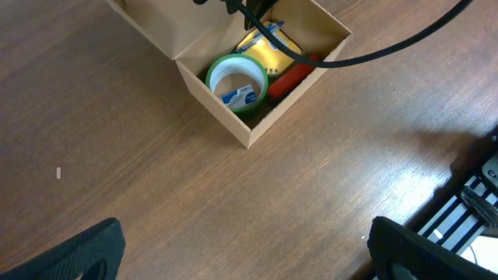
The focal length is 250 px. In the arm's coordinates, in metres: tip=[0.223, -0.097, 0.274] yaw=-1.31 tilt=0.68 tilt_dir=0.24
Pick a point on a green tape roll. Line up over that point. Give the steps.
Green tape roll: pixel (236, 63)
Where the gripper would land: (246, 206)
Offset right in the picture ≈ -0.017 m
Offset up in the picture ≈ 0.213 m
Picture right, in the arm's axes = (cos(yaw), sin(yaw)) = (cos(-1.31), sin(-1.31)) = (0.258, -0.966)
Picture up, in the arm's axes = (-sin(yaw), cos(yaw)) = (0.966, 0.258)
Move = offset right × picture right + offset up × picture up = -0.017 × (0.258, -0.966) + 0.213 × (0.966, 0.258) = (0.201, 0.071) m
Goal = tip + move = (0.223, -0.097) + (0.201, 0.071) = (0.424, -0.026) m
Length of the move = √(0.201² + 0.071²) = 0.213 m
Already lined up (within 0.02 m)? 0.213 ≥ 0.02, so no
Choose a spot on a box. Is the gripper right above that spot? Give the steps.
Box: pixel (192, 30)
Where the gripper would land: (246, 206)
Offset right in the picture ≈ -0.071 m
Offset up in the picture ≈ 0.223 m
Picture right, in the arm's axes = (cos(yaw), sin(yaw)) = (cos(-1.31), sin(-1.31)) = (0.258, -0.966)
Picture up, in the arm's axes = (-sin(yaw), cos(yaw)) = (0.966, 0.258)
Move = offset right × picture right + offset up × picture up = -0.071 × (0.258, -0.966) + 0.223 × (0.966, 0.258) = (0.197, 0.126) m
Goal = tip + move = (0.223, -0.097) + (0.197, 0.126) = (0.420, 0.029) m
Length of the move = √(0.197² + 0.126²) = 0.234 m
Lined up (within 0.02 m)? 0.234 ≥ 0.02, so no
